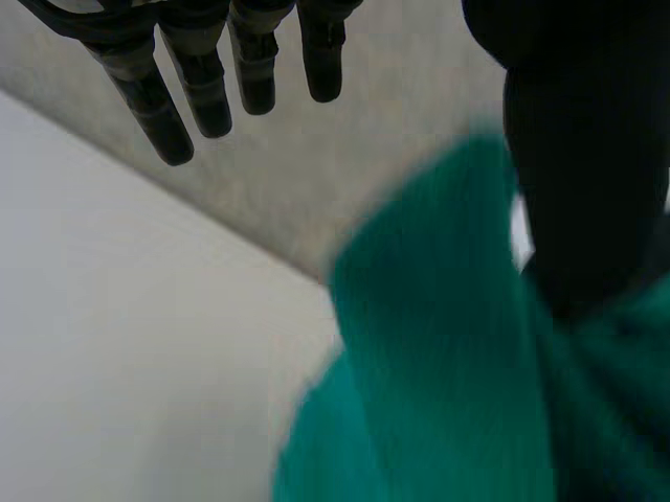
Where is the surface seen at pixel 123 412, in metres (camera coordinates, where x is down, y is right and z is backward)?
(0.124, -0.167, -0.319)

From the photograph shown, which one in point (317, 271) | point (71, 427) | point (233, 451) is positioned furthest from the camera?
point (317, 271)

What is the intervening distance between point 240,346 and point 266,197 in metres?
0.215

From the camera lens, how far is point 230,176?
543 mm

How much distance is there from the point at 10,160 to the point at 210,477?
38.4cm

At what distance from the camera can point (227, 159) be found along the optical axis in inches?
21.11

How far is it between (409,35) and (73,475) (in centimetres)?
55.2

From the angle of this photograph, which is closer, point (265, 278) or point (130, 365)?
point (130, 365)

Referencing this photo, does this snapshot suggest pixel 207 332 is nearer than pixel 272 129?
Yes

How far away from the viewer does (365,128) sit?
1.769ft

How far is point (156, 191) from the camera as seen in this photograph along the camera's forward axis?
52.6cm

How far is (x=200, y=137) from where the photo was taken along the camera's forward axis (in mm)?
525

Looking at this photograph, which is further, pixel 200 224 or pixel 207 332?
pixel 200 224

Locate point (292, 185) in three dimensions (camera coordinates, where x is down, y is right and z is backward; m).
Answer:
(-0.093, -0.059, -0.555)

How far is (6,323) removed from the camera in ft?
1.042

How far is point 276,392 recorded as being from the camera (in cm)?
41.5

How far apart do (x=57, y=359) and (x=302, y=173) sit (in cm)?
34.6

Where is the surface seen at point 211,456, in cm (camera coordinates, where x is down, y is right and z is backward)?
(16.4, -10.1, -33.1)

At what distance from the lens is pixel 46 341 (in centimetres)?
32.6

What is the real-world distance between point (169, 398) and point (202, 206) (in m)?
0.283

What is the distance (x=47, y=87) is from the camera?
49.1 centimetres

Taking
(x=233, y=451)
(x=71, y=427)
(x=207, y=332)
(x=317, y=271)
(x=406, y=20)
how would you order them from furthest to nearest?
(x=317, y=271)
(x=406, y=20)
(x=207, y=332)
(x=233, y=451)
(x=71, y=427)

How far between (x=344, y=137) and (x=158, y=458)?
0.413 m
